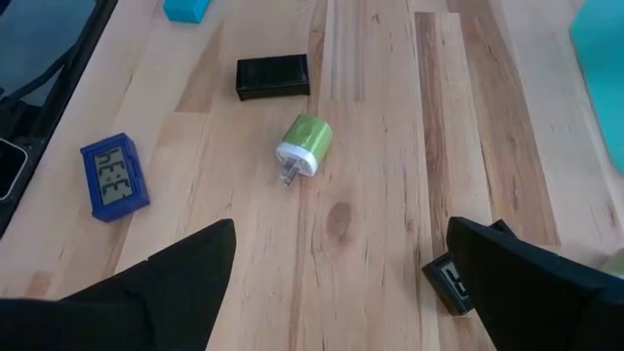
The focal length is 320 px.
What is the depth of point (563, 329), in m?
0.064
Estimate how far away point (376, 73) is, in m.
0.286
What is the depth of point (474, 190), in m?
0.236
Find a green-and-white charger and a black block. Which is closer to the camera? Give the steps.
Green-and-white charger: at (304, 146), depth ≈ 22.2 cm
Black block: at (273, 75), depth ≈ 26.8 cm
Compare the depths: 22.2 < 26.8
Closer to the camera: green-and-white charger
